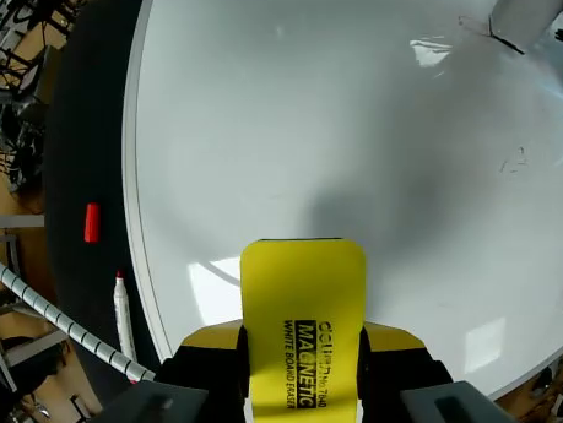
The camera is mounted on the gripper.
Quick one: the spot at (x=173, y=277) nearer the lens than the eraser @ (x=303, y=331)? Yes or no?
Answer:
No
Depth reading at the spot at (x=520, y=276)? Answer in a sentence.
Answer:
From the lens, the spot at (x=520, y=276) is about 165 millimetres away.
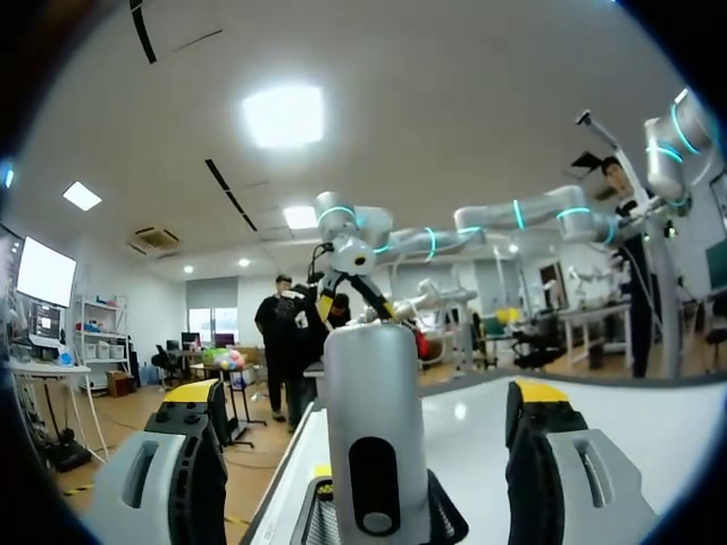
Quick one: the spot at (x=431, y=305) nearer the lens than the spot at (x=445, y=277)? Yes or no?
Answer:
Yes
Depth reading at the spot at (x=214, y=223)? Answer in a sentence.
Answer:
From the lens, the spot at (x=214, y=223) is about 2875 millimetres away.
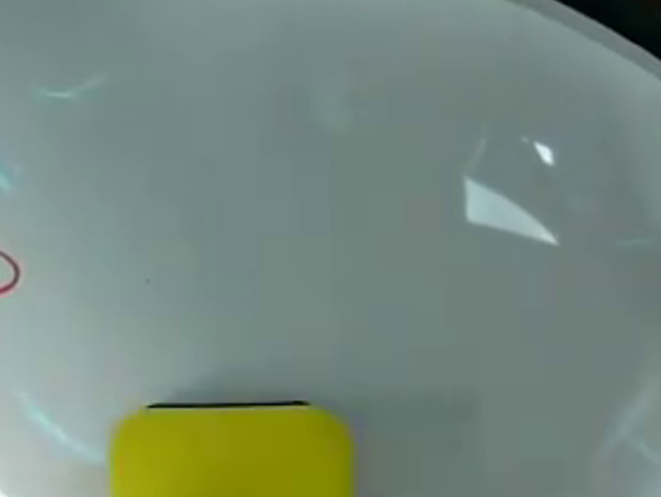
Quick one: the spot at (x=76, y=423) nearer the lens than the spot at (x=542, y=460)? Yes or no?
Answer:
Yes
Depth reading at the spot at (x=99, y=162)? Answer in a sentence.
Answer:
From the lens, the spot at (x=99, y=162) is about 124 millimetres away.
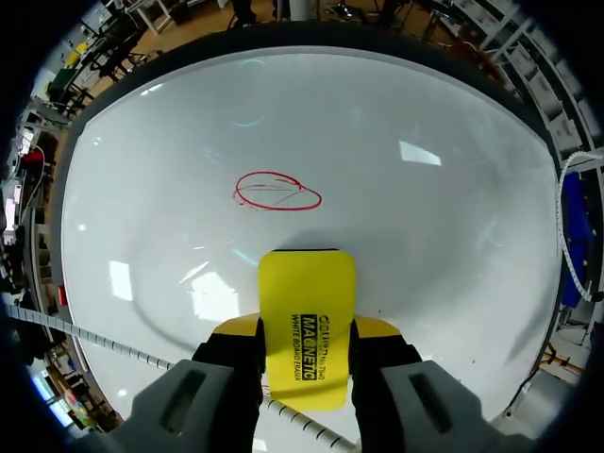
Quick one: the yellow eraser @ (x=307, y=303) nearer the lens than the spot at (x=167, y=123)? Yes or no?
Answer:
Yes
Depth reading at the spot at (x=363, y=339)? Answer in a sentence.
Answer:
From the lens, the spot at (x=363, y=339) is about 72 millimetres away.
